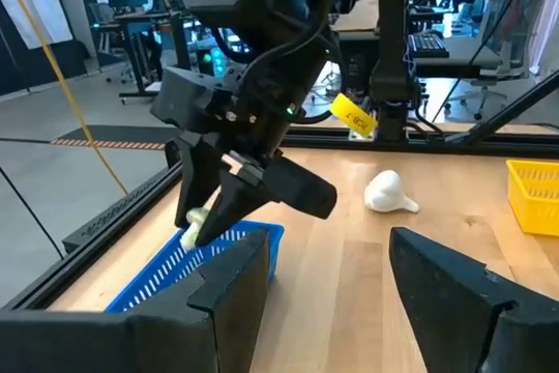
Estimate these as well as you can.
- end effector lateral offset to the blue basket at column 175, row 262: 14 cm to the left
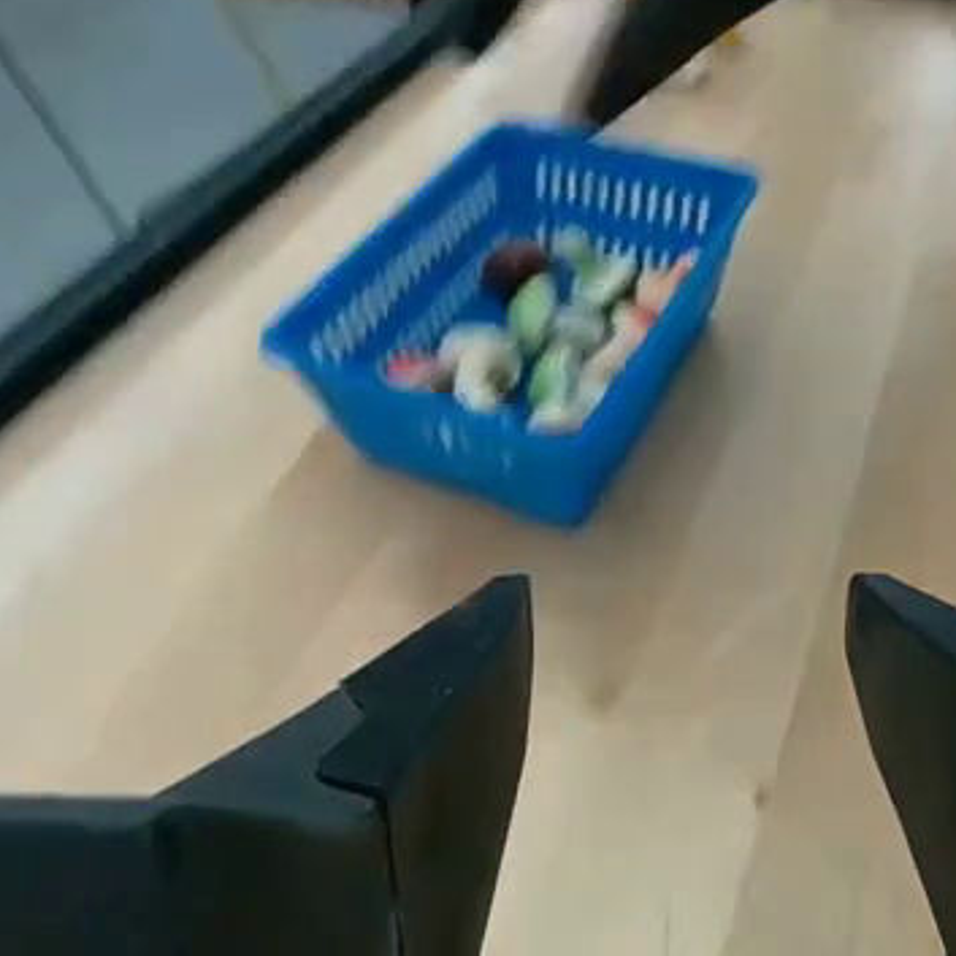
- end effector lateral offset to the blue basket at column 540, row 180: 4 cm to the left
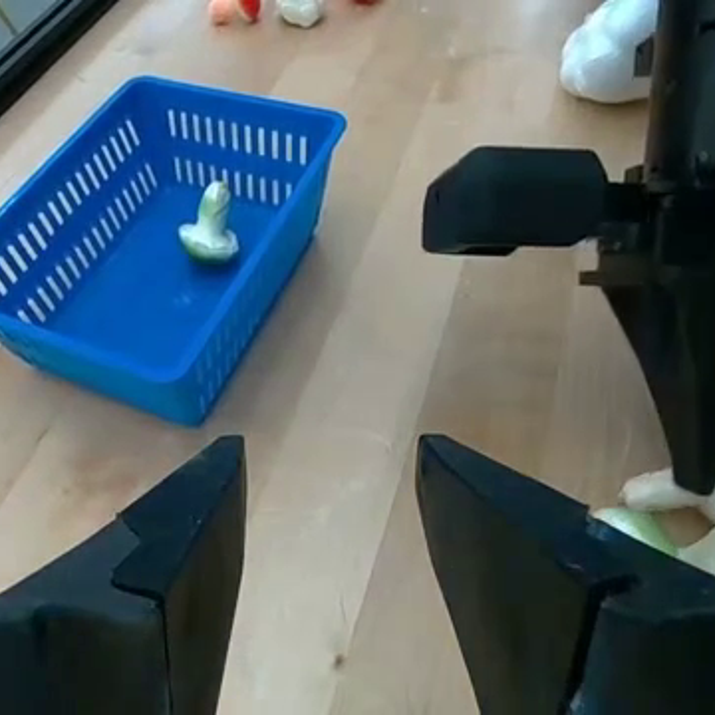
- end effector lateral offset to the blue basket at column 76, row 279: 10 cm to the left
